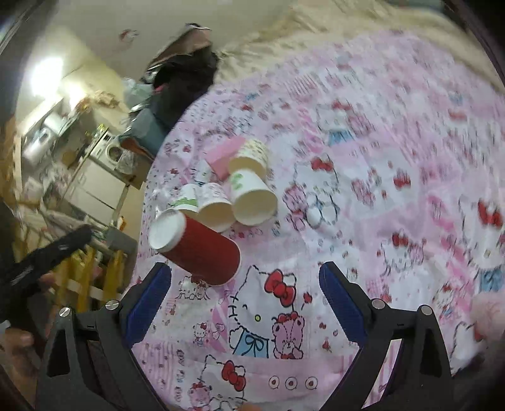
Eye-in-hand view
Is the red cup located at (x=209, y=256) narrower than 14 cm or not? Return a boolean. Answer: true
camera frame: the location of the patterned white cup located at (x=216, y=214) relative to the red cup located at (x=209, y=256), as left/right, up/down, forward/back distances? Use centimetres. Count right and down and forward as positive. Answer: (0.0, -5.4, 7.2)
